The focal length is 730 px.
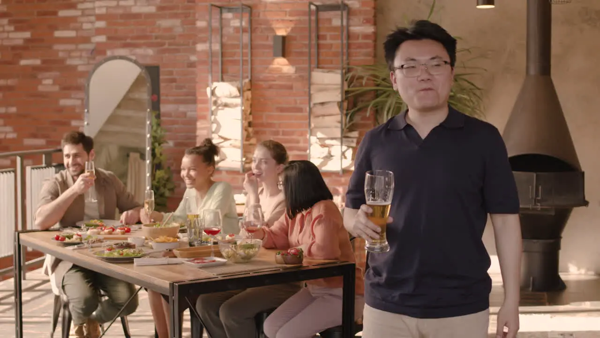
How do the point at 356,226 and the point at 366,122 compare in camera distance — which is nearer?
the point at 356,226

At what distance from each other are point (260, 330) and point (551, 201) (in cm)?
288

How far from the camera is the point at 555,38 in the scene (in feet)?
19.6

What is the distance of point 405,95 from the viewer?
1.92 metres

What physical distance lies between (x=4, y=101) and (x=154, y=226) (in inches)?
210

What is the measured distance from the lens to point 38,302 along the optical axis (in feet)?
16.9

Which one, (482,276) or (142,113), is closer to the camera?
(482,276)

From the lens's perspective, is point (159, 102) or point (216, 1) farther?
point (159, 102)

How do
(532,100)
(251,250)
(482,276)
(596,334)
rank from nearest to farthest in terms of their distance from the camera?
1. (482,276)
2. (251,250)
3. (596,334)
4. (532,100)

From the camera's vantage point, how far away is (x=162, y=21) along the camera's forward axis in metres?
7.54

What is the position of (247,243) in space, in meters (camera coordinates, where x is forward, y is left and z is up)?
(2.97, 0.21, -0.30)

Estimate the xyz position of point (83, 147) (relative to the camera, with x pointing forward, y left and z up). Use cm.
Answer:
(416, 123, 12)

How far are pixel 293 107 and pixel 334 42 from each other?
627mm

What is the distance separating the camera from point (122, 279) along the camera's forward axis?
290 centimetres

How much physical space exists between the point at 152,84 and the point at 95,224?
393 centimetres

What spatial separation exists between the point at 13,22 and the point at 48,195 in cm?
460

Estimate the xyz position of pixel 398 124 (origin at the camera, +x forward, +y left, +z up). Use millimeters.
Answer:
(1984, -268, 120)

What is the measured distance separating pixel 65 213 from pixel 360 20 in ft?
9.55

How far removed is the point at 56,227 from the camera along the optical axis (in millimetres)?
4023

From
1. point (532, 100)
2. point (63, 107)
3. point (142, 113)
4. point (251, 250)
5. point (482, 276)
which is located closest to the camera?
point (482, 276)

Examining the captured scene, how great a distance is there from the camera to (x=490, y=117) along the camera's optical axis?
6.12 m

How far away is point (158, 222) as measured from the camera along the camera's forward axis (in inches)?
153

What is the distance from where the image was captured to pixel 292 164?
323cm
